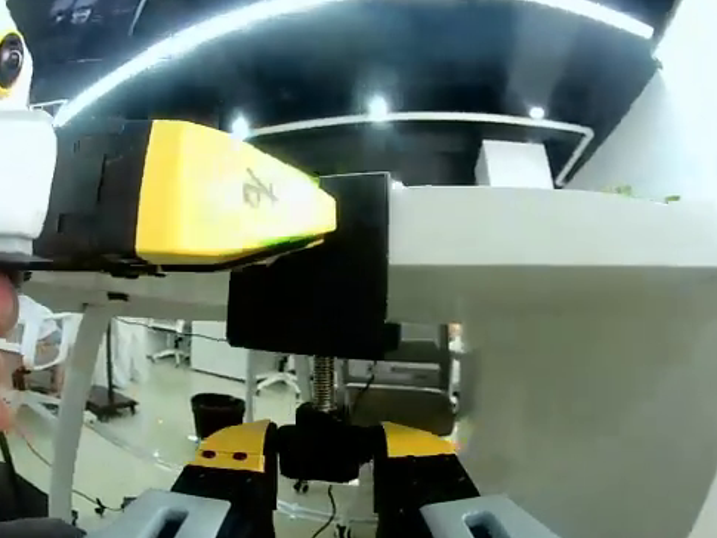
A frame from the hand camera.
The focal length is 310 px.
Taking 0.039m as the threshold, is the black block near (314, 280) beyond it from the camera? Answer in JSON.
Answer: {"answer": true}
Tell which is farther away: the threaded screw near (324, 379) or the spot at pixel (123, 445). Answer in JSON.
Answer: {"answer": "spot at pixel (123, 445)"}
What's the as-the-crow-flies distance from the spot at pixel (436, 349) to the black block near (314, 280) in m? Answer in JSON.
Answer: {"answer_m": 1.24}
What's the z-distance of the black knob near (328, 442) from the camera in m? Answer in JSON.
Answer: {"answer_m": 0.10}
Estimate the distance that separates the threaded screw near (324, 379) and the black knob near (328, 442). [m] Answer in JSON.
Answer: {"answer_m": 0.02}
